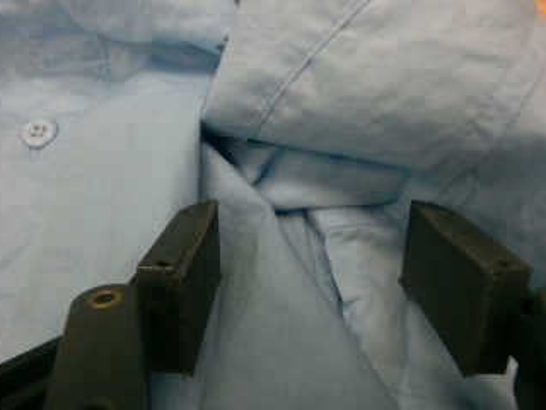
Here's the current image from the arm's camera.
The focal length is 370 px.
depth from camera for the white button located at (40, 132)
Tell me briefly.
The camera is separated from the white button located at (40, 132) by 11.4 cm.

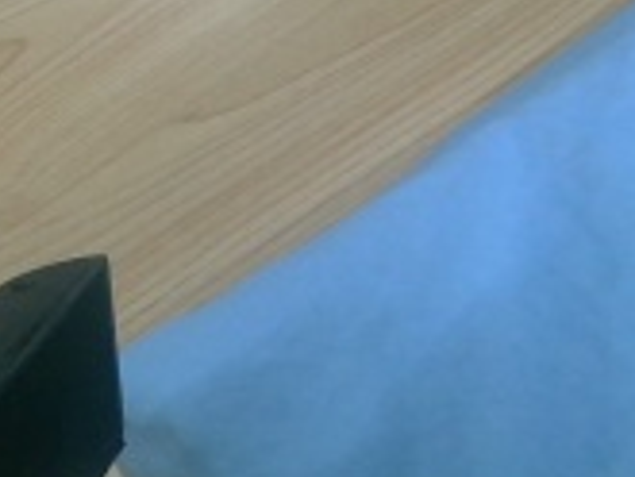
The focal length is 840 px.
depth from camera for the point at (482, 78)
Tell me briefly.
The camera is separated from the point at (482, 78) by 21.2 cm.

